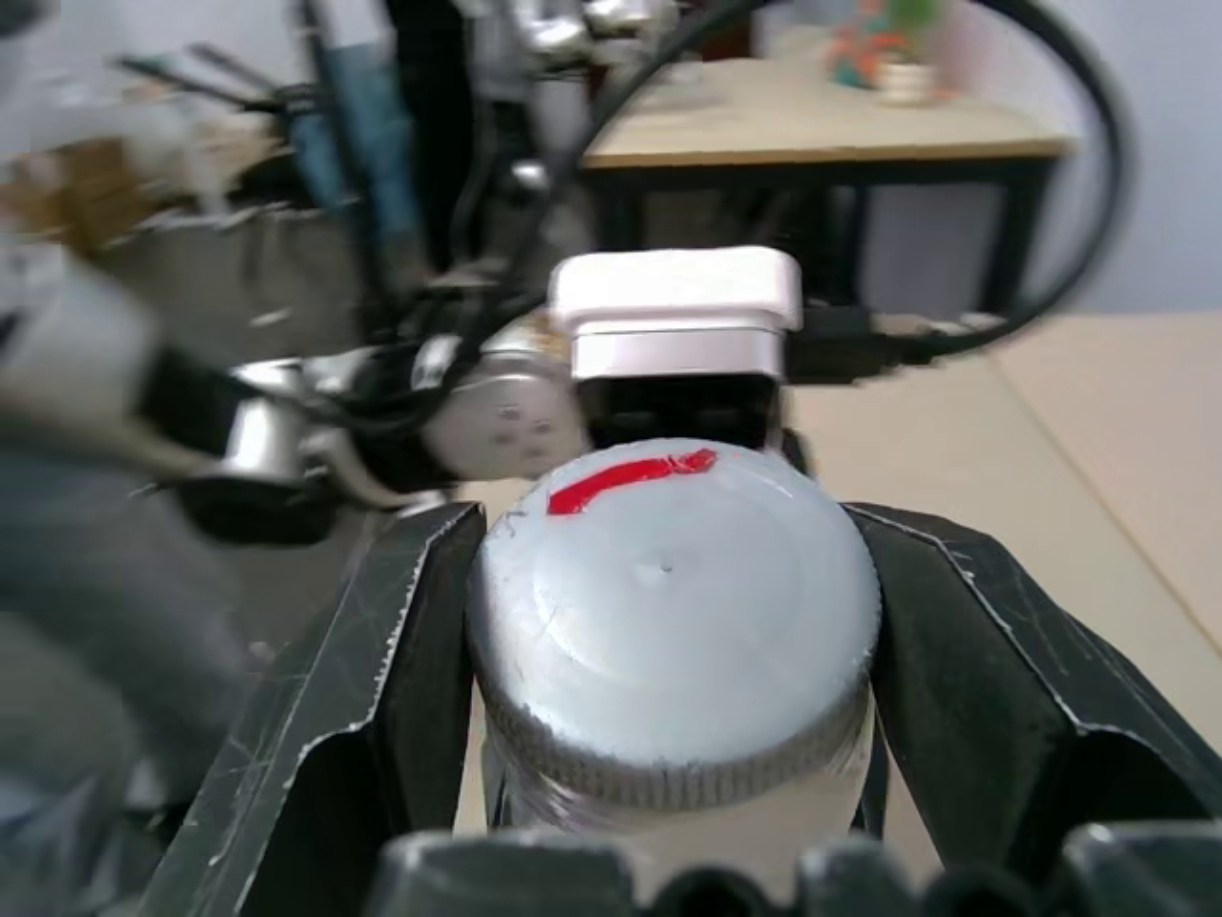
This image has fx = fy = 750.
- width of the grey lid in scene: 45 mm
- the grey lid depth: 83 mm
